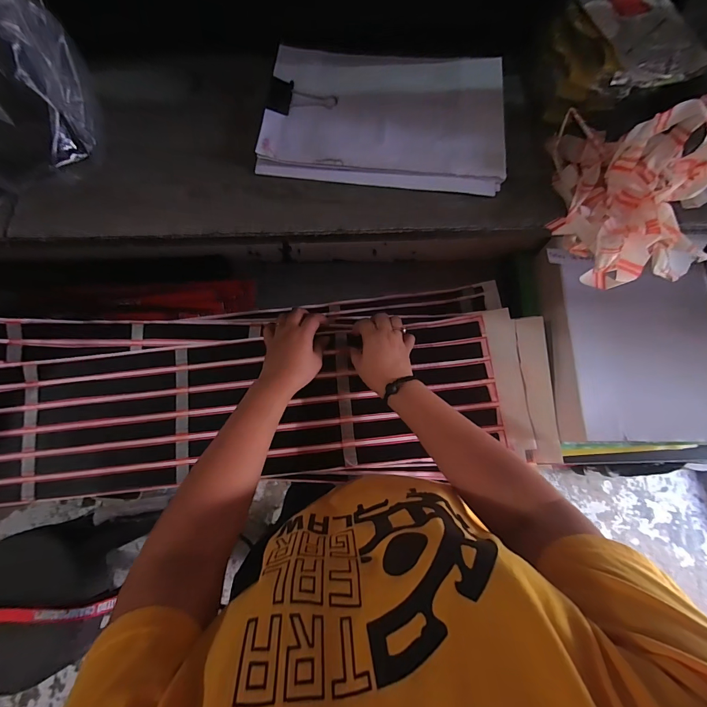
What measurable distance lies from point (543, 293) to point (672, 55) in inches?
11.68

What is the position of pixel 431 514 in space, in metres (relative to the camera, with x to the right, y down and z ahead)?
(0.067, 0.140, 0.308)

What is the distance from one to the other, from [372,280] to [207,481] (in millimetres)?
439

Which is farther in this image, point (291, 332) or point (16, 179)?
point (291, 332)

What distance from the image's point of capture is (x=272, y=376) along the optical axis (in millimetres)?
460

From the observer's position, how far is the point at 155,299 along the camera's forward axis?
56.7cm

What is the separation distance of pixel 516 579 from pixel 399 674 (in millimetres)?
88

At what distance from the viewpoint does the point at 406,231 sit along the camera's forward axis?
12.04 inches

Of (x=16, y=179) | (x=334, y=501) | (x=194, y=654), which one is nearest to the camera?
(x=194, y=654)

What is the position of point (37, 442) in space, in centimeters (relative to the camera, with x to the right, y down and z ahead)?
(-46.8, 13.1, 52.8)

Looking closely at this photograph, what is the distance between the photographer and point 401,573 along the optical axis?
0.830 feet

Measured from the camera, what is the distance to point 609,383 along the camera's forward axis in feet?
1.540

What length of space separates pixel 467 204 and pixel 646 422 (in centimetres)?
37.7

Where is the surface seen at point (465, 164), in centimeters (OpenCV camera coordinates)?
(9.8, -16.6, 31.3)

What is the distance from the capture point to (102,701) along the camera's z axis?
21.4 cm

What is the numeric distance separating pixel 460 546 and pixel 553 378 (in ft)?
1.168

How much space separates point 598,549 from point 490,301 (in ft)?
1.254

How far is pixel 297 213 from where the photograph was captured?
12.34 inches

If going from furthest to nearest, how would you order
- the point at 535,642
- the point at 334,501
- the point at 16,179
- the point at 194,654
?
the point at 334,501, the point at 16,179, the point at 194,654, the point at 535,642

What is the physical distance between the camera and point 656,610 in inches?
8.64

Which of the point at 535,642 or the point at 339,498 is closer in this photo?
the point at 535,642

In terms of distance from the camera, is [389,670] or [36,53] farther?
[36,53]

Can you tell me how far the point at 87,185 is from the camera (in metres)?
0.315
